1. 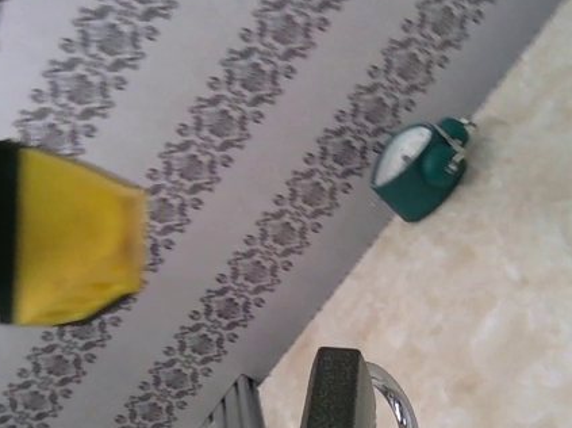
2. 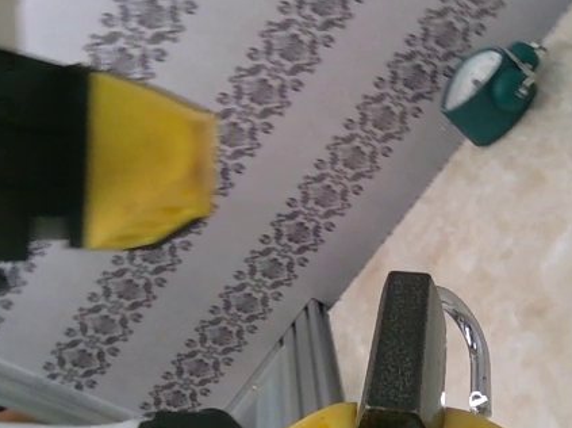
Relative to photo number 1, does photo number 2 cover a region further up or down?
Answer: down
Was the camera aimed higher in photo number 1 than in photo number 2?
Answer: yes
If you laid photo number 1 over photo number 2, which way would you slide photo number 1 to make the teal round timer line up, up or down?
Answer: up
